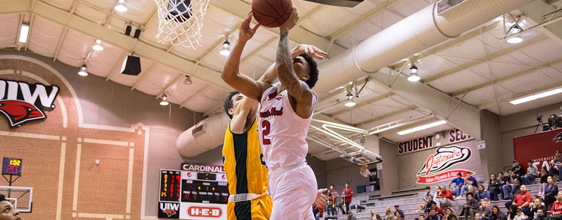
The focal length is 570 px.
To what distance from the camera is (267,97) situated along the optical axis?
3986 millimetres

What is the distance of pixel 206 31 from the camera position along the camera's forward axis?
17.5 meters

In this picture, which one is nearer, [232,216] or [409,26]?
[232,216]

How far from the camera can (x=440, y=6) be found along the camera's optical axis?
39.5 feet

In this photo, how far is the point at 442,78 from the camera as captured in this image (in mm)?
19047

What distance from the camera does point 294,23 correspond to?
4.00 m

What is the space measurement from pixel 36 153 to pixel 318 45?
41.7 ft

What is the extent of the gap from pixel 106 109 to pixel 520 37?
16.6 m

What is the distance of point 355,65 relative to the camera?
49.0ft

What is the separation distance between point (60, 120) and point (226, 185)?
23.9 ft

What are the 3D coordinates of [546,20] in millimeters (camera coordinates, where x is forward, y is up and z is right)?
(13484, 2140, 6314)

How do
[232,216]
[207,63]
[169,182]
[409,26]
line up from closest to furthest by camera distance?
[232,216] → [409,26] → [207,63] → [169,182]

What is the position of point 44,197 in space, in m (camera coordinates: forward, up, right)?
(22.03, -3.41, -9.16)

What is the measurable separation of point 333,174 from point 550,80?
517 inches

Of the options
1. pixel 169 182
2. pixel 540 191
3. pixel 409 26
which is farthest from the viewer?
pixel 169 182

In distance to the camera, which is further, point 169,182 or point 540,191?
point 169,182

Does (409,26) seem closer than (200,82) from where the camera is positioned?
Yes

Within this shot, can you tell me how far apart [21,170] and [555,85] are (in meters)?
19.4

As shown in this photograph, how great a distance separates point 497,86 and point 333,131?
636 centimetres

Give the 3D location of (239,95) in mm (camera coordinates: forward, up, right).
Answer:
(5188, 133, -375)

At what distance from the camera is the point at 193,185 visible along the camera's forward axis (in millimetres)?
23922

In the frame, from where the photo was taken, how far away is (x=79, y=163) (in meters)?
23.0

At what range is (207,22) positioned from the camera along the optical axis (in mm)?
16891
